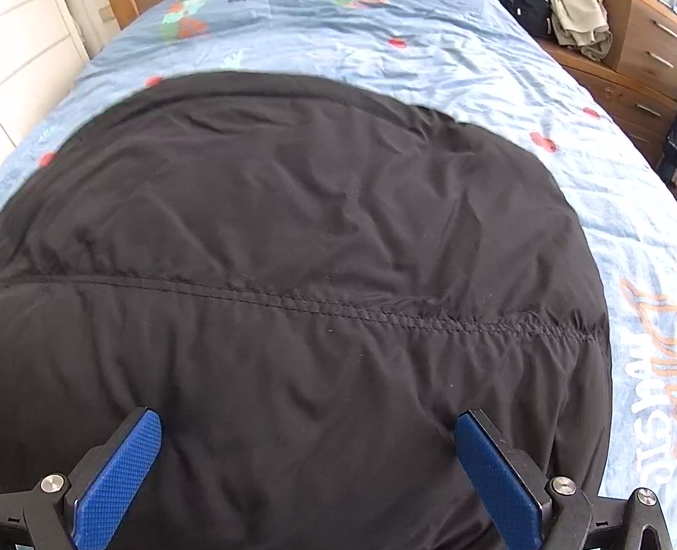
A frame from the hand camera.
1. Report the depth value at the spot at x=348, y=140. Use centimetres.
Depth: 18.0 cm.
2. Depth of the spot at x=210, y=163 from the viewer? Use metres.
0.157 m or so.
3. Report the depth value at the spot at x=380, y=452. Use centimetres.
9.9 cm.
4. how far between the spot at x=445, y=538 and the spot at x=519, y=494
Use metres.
About 0.041 m, straight-line.
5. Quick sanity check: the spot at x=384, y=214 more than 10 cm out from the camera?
Yes.
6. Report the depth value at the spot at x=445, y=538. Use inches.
About 3.3 in.
